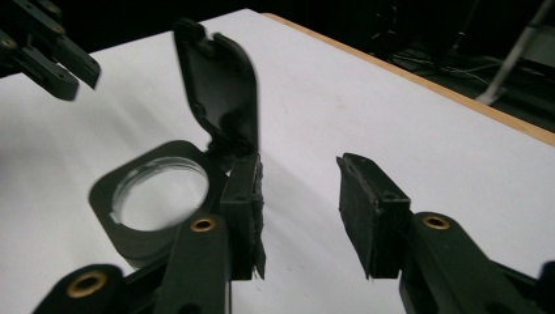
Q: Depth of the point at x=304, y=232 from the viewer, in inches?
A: 9.5 inches
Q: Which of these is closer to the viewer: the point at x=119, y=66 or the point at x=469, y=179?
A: The point at x=469, y=179
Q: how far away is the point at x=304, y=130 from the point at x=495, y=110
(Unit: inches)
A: 10.0 inches
